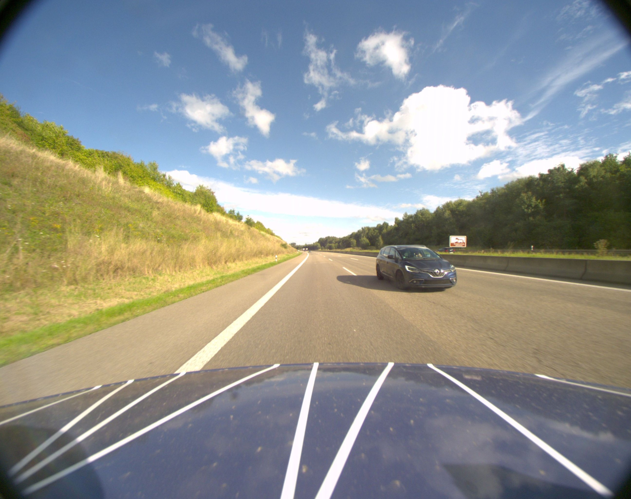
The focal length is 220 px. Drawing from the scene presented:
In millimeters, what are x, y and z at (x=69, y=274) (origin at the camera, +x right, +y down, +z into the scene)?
(-8562, 768, 7673)

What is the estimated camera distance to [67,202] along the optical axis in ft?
41.3

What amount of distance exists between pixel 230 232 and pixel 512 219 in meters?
59.9

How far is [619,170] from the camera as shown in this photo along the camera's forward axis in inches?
1645

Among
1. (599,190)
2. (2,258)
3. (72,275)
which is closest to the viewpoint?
(2,258)

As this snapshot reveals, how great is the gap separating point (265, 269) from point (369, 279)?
35.1 feet

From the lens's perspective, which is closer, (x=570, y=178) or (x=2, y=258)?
(x=2, y=258)

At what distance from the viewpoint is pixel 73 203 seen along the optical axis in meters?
13.0

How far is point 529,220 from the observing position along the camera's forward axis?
45310 millimetres

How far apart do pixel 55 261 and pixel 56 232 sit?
2866 millimetres

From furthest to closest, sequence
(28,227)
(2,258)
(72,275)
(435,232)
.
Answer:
(435,232) → (28,227) → (72,275) → (2,258)

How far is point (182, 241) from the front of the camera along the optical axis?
18338mm

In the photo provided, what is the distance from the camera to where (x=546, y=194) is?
46103 millimetres

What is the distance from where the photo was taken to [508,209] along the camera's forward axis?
5196 cm

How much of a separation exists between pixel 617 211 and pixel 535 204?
1123 cm

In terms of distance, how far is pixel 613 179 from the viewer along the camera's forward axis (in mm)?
35876

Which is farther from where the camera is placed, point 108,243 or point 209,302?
point 108,243

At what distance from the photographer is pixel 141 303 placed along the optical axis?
316 inches

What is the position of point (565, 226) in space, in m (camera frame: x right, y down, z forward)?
(43.77, -4.49, 38.96)

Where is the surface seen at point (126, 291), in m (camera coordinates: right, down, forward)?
(-7.71, 1.61, 9.00)

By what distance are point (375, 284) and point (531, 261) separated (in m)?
8.15

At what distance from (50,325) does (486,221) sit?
7900cm
